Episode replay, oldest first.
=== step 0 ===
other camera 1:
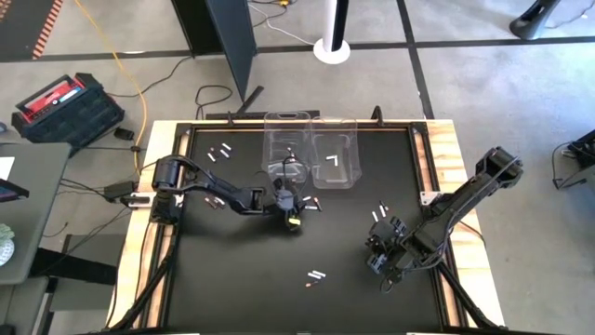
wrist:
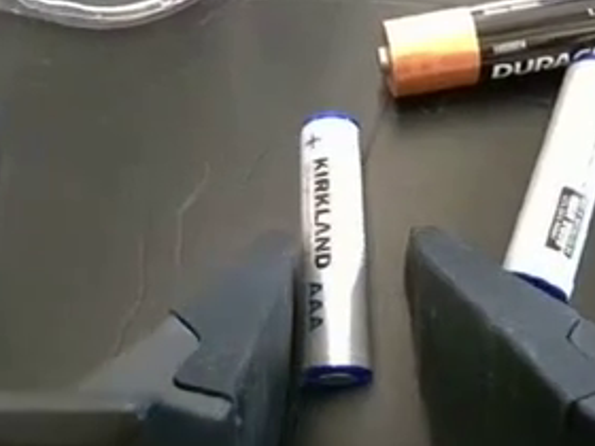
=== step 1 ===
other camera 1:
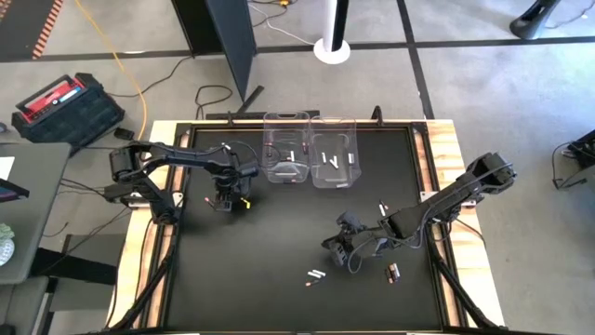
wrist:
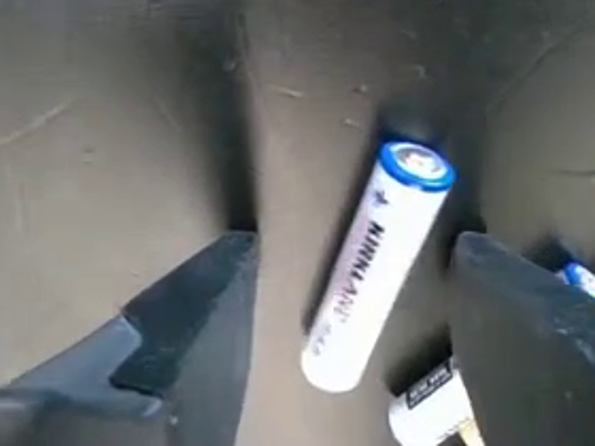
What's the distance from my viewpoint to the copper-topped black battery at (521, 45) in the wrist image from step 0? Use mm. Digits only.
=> 103
